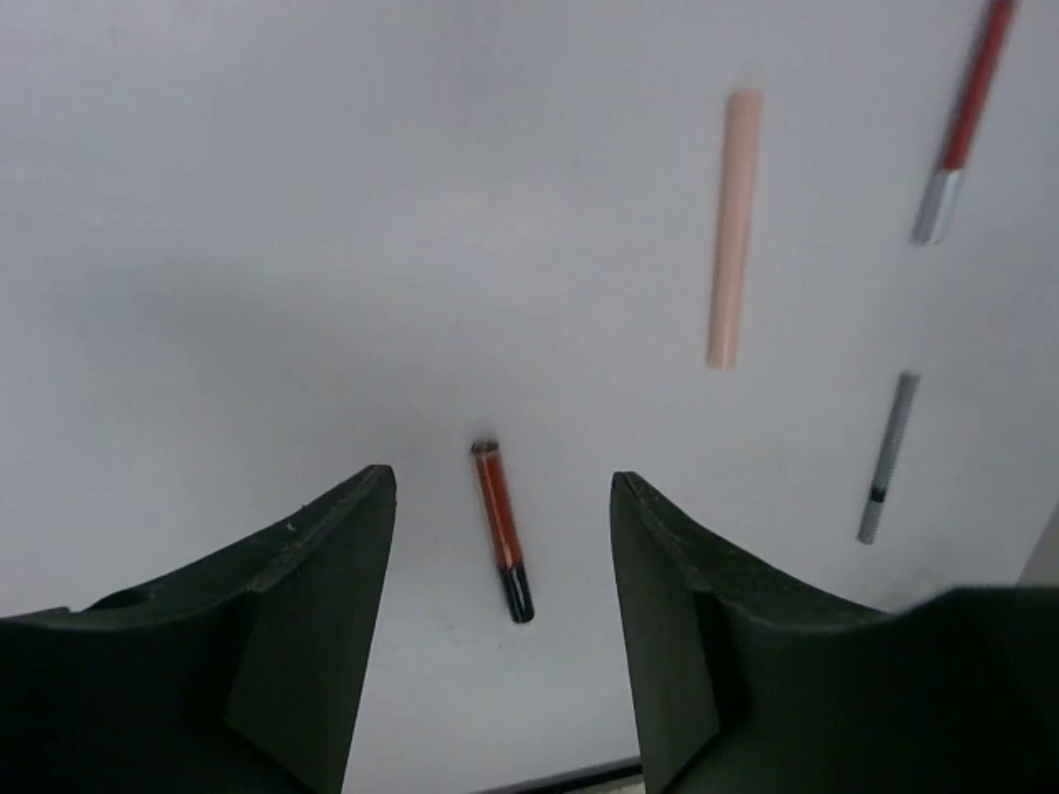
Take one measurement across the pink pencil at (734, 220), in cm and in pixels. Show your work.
True size ≈ 13.1 cm
Edge pixels: (723, 370), (745, 88)
Size in the image = √((745 - 723)² + (370 - 88)²) = 283 px
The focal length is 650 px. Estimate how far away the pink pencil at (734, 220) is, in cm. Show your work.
Depth = focal length · true size / size in the image = 650 · 13.1 / 283 = 30.1 cm
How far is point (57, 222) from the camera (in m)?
0.195
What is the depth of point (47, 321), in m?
0.203
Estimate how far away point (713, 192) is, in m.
0.298
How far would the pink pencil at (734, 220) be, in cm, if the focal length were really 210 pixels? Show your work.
Depth = focal length · true size / size in the image = 210 · 13.1 / 283 = 9.7 cm
